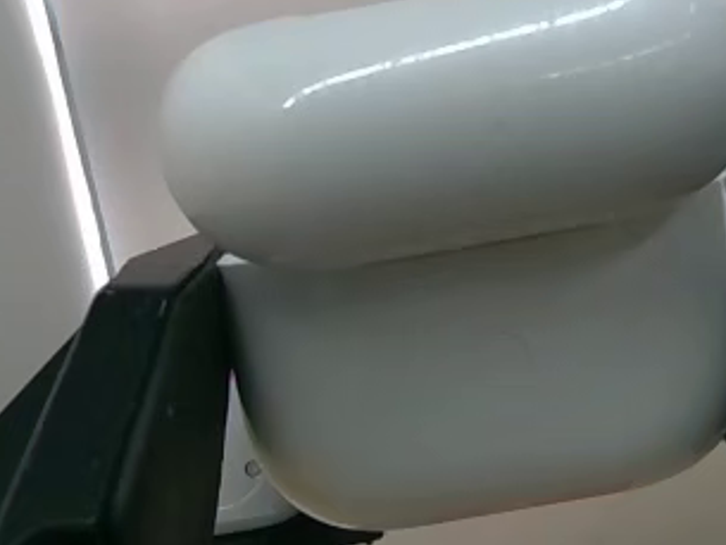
distance from camera to point (641,467)? Give it in inches.
=> 3.6
Estimate the camera's range to the case near (455,117). Give it in inches.
=> 2.9
Which of these two is further from the camera: point (546,260), point (44,39)?
=> point (44,39)
Is point (403,515) or point (420,155) the nearer one?
=> point (420,155)
please estimate depth for point (441,396)
Give it in inches.
=> 3.5
What's the camera's distance to point (501,427)? Give it in inches.
=> 3.5
